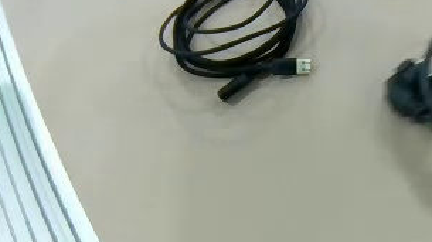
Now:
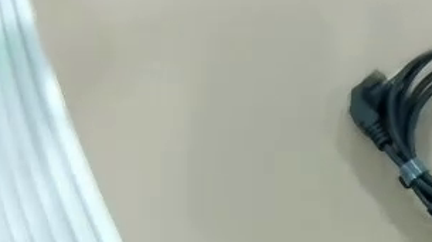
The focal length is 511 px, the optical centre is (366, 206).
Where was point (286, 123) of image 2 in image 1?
[269, 149]
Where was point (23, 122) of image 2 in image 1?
[19, 175]
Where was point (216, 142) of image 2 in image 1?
[202, 173]
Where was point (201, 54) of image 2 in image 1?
[183, 91]
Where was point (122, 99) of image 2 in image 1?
[111, 141]
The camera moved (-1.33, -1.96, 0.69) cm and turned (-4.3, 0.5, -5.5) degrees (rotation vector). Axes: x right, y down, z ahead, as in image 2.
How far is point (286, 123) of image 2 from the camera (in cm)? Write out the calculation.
Same point in image 1: (269, 149)
Lens distortion: small
Without the rotation = (269, 149) rotated by (4.3, -0.5, 5.5) degrees = (271, 100)
Parallax in y = 100 - 123 = -23 px
Pixels from centre = 100 - 206 = -106 px
Depth = (focal length * move down - pixels from centre * move ahead) / parallax = (511 * (-1.96) - (-106) * 0.69) / (-23) = (-1001.56 - (-73.14)) / (-23) = -928.42 / (-23) = 40.4 cm
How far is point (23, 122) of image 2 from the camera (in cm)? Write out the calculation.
Same point in image 1: (19, 175)
Lens distortion: too large to triangulate
Depth by eye ≈ 59.1 cm
